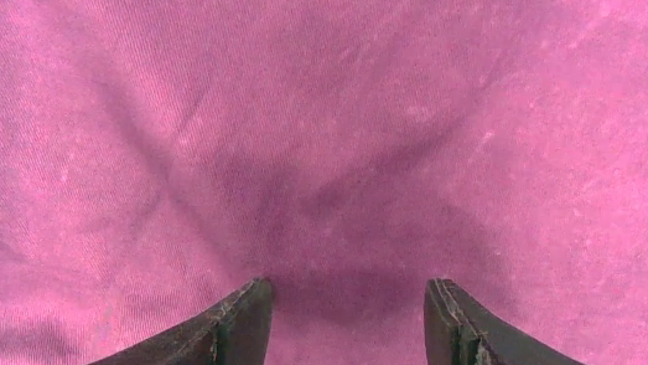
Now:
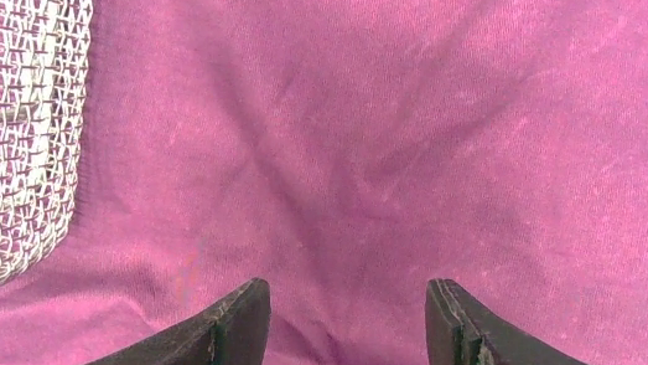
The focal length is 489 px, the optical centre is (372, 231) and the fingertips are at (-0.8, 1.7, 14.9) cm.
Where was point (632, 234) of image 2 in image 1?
[619, 257]
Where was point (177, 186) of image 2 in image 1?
[79, 230]
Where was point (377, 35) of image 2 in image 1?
[303, 38]
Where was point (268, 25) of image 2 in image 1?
[161, 33]
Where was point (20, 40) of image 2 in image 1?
out of view
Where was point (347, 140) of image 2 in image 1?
[275, 169]
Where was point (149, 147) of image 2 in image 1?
[36, 185]
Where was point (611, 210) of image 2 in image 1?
[594, 232]
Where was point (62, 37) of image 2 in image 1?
out of view
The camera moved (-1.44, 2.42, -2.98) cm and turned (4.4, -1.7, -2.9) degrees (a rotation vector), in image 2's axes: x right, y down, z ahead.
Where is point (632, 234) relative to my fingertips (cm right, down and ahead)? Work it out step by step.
In image 1: (619, 257)
Lens distortion: small
With the camera's turn undone = (619, 257) rotated by (-4.4, 1.7, 2.9) degrees = (637, 309)
Parallax in y = 309 - 234 = 75 px
Pixels from centre = 309 - 231 = 78 px
Depth = (focal length * move down - pixels from centre * move ahead) / parallax = (489 * 2.42 - 78 * (-2.98)) / 75 = (1183.38 - (-232.44)) / 75 = 1415.82 / 75 = 18.9 cm
Right of the camera = (x - centre x) * depth / focal length = (632 - 372) * 18.9 / 489 = 10.0 cm
Down from the camera = (y - centre y) * depth / focal length = (234 - 231) * 18.9 / 489 = 0.1 cm
Offset = (right, down, depth) - fingertips = (10.0, 0.1, 18.9) - (-0.8, 1.7, 14.9) = (10.8, -1.6, 4.0) cm
If I closed now, would that point be between the fingertips? no
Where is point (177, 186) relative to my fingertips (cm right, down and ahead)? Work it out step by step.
In image 1: (79, 230)
Lens distortion: small
With the camera's turn undone = (79, 230) rotated by (-4.4, 1.7, 2.9) degrees = (97, 253)
Parallax in x = 97 - 177 = -80 px
Pixels from centre = 97 - 372 = -275 px
Depth = (focal length * move right - pixels from centre * move ahead) / parallax = (489 * (-1.44) - (-275) * (-2.98)) / (-80) = (-704.16 - 819.5) / (-80) = -1523.66 / (-80) = 19.0 cm
Right of the camera = (x - centre x) * depth / focal length = (177 - 372) * 19.0 / 489 = -7.6 cm
Down from the camera = (y - centre y) * depth / focal length = (186 - 231) * 19.0 / 489 = -1.7 cm
Offset = (right, down, depth) - fingertips = (-7.6, -1.7, 19.0) - (-0.8, 1.7, 14.9) = (-6.8, -3.4, 4.1) cm
If I closed now, would that point be between the fingertips? no
